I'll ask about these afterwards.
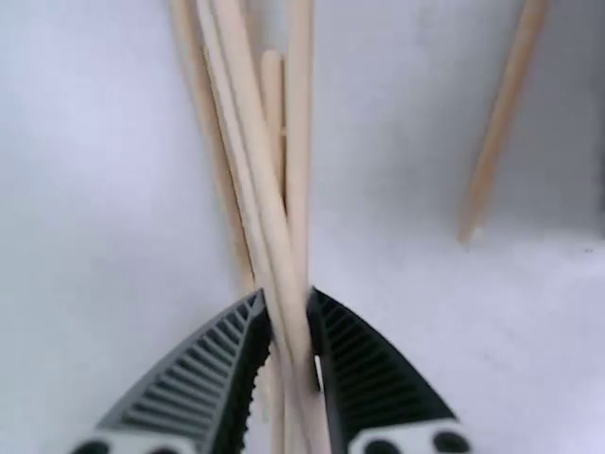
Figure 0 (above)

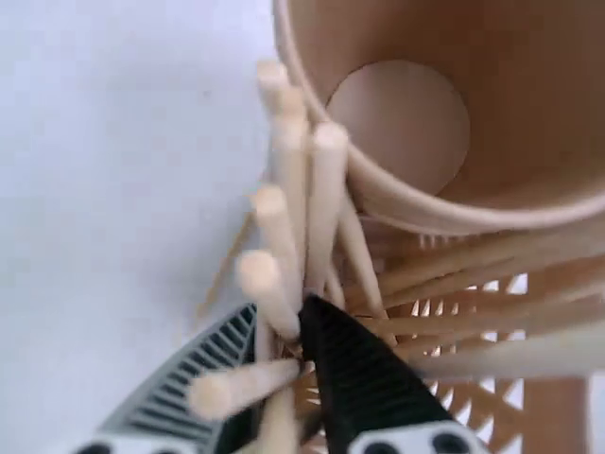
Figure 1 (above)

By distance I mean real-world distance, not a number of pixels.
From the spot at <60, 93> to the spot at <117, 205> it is 7.2cm.
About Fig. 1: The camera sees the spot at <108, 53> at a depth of 24.1cm.
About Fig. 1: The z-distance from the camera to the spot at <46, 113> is 24.4cm.
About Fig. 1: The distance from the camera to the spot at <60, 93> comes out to 24.3cm.
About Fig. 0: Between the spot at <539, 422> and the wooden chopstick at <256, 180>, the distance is 16.9cm.
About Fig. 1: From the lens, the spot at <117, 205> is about 24.2cm away.
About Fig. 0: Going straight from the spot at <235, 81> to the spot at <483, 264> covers 10.8cm.
